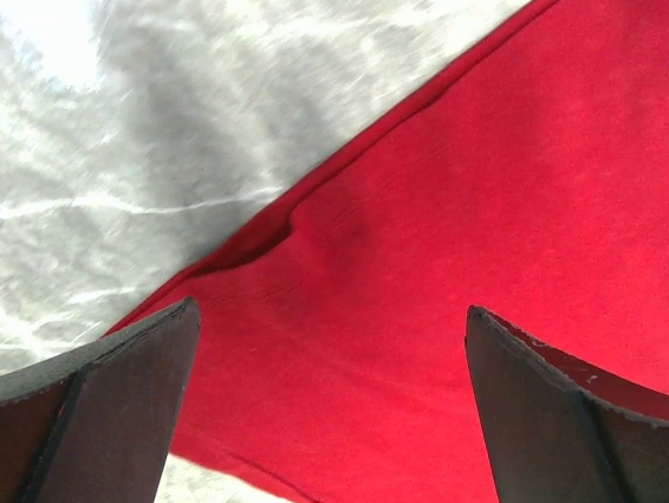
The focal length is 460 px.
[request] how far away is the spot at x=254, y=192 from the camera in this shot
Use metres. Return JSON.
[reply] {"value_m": 0.20}
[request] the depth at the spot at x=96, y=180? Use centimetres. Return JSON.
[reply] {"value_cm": 18}
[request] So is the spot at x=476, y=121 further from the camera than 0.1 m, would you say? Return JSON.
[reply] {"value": true}
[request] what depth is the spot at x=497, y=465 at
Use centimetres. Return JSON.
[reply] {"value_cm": 11}
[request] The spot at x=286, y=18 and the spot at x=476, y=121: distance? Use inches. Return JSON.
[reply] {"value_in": 4}
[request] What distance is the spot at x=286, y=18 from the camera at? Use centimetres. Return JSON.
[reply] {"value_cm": 17}
